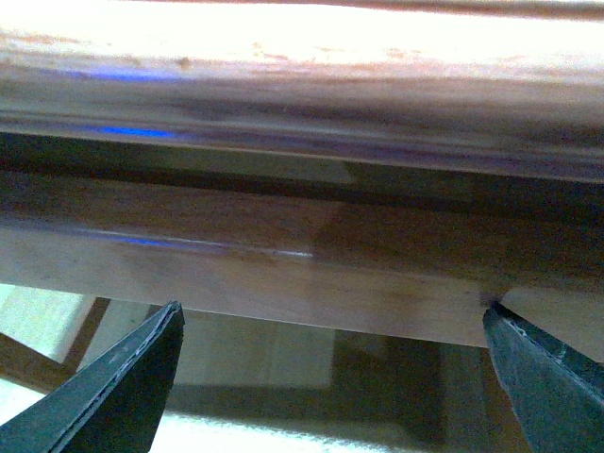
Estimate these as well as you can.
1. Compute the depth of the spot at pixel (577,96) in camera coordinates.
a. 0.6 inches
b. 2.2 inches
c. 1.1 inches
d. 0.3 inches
b
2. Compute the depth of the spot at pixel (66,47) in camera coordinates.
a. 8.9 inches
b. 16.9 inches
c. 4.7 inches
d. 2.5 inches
d
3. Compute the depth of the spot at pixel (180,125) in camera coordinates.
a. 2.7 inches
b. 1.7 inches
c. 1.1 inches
a
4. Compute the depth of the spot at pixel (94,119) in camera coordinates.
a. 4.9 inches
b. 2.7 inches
b
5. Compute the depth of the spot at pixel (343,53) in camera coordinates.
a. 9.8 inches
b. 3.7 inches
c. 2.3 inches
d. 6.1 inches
c
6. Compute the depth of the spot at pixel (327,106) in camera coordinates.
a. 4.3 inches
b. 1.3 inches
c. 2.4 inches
c
